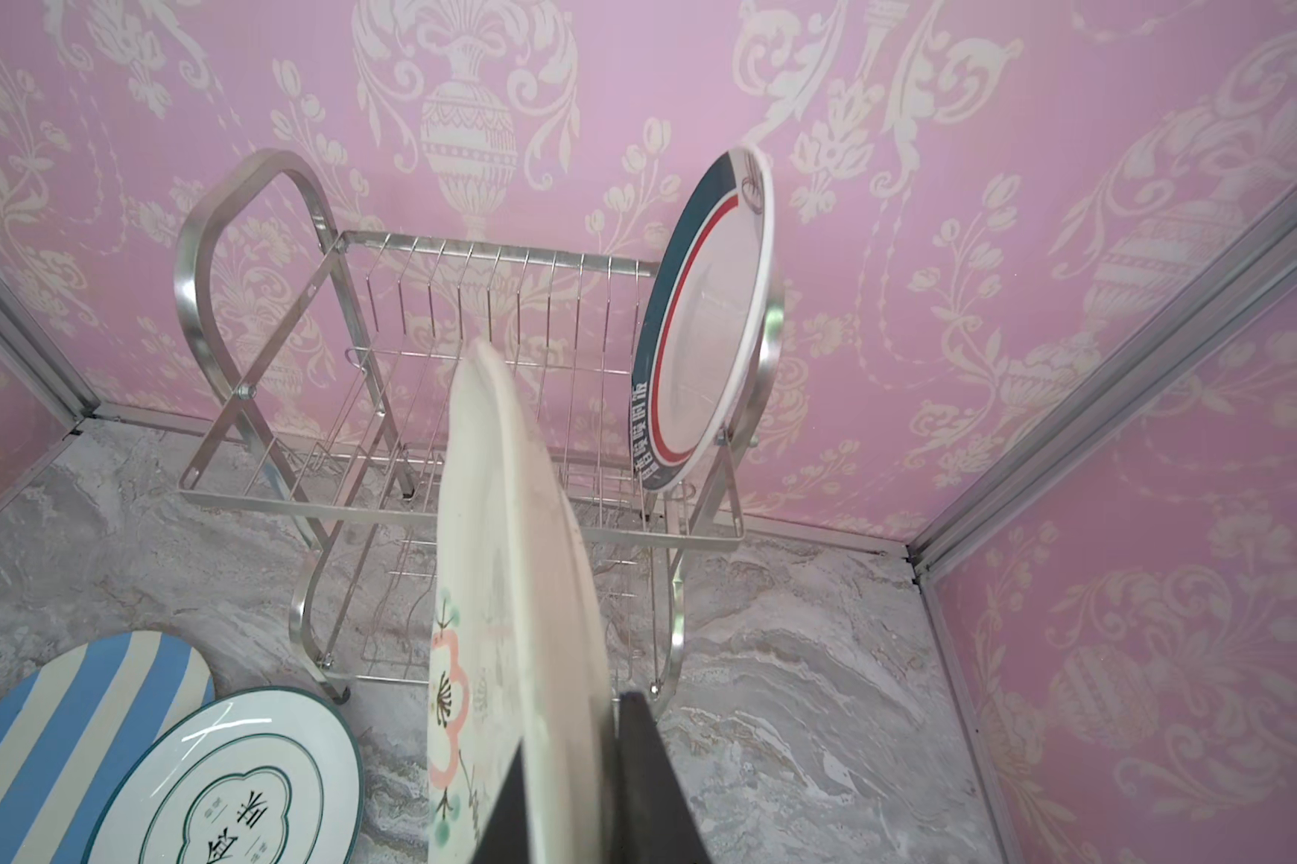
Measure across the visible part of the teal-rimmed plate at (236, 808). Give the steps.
Actual span ≈ 20.3 cm
Opposite edges: (115, 790), (361, 790)
Span in pixels = 361 - 115 = 246 px
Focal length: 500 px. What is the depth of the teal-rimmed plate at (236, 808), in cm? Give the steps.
Distance = focal length · actual span / span in pixels = 500 · 20.3 / 246 = 41.3 cm
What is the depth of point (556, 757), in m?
0.07
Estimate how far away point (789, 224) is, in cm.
41.9
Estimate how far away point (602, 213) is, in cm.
43.6
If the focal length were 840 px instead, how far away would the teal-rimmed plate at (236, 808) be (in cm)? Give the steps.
Distance = focal length · actual span / span in pixels = 840 · 20.3 / 246 = 69.3 cm
